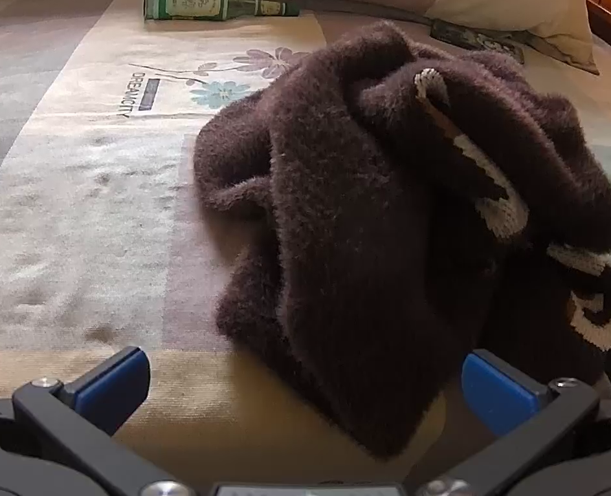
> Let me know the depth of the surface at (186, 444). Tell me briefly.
The surface at (186, 444) has a depth from the camera of 24.3 cm.
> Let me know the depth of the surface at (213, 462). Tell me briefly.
The surface at (213, 462) has a depth from the camera of 24.2 cm.
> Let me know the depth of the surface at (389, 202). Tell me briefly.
The surface at (389, 202) has a depth from the camera of 24.6 cm.
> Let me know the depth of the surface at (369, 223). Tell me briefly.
The surface at (369, 223) has a depth from the camera of 23.6 cm.
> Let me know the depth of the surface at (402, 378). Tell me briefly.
The surface at (402, 378) has a depth from the camera of 23.4 cm.
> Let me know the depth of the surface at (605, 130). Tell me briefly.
The surface at (605, 130) has a depth from the camera of 55.2 cm.
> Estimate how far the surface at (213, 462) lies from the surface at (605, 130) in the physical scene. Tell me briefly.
Straight-line distance, the surface at (605, 130) to the surface at (213, 462): 61.8 cm.
